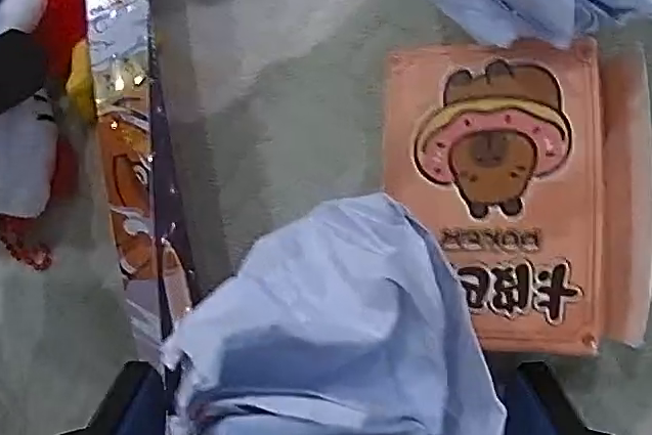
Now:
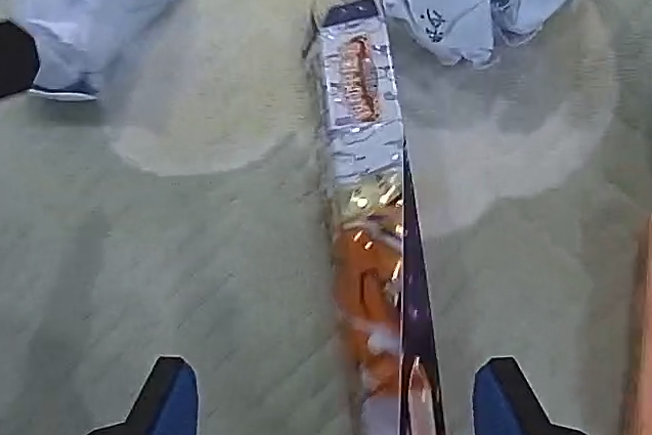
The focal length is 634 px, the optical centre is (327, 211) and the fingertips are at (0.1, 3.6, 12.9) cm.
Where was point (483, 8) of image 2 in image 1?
out of view
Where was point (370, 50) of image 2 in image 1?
out of view
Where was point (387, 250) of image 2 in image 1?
[136, 132]
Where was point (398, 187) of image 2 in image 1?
[144, 68]
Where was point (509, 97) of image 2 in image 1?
out of view
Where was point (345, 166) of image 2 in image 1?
[97, 53]
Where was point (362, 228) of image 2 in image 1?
[112, 113]
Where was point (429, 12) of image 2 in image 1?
out of view
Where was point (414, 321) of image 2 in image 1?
[162, 202]
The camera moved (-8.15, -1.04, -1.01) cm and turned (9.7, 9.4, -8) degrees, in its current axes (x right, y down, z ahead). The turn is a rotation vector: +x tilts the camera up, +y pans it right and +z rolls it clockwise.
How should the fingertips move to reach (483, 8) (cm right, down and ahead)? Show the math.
Same point in image 1: out of view, so can't triangulate
Depth by eye ≈ 14.2 cm
Right of the camera ≈ 3.7 cm
Down from the camera ≈ -4.8 cm
From the fingertips = (right, down, depth) - fingertips = (3.7, -4.8, 14.2) - (0.1, 3.6, 12.9) = (3.6, -8.4, 1.3) cm
Between the fingers? no
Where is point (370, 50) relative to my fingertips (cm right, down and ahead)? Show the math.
Same point in image 1: out of view, so can't triangulate
Depth by eye ≈ 15.7 cm
Right of the camera = (x - centre x) * depth / focal length = (370 - 327) * 15.7 / 634 = 1.1 cm
Down from the camera = (y - centre y) * depth / focal length = (50 - 211) * 15.7 / 634 = -4.0 cm
From the fingertips = (right, down, depth) - fingertips = (1.1, -4.0, 15.7) - (0.1, 3.6, 12.9) = (1.0, -7.6, 2.8) cm
Between the fingers? no
